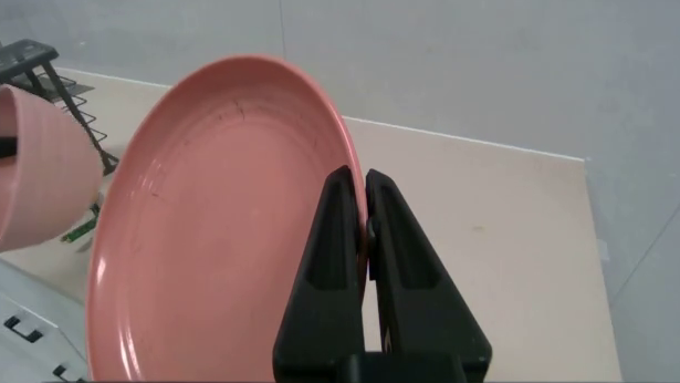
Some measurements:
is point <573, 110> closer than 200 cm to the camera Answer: Yes
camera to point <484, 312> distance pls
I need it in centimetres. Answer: Approximately 40.2 cm
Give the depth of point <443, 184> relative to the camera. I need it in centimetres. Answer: Approximately 61.0 cm
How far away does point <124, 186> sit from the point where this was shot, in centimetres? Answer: Approximately 18.8 cm
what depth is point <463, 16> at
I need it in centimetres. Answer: Approximately 61.6 cm
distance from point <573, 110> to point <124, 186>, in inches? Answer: Approximately 27.5 in
